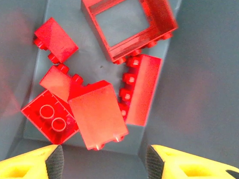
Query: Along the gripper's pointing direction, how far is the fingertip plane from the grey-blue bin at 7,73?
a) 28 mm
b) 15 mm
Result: a
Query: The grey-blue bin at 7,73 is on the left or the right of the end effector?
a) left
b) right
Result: a
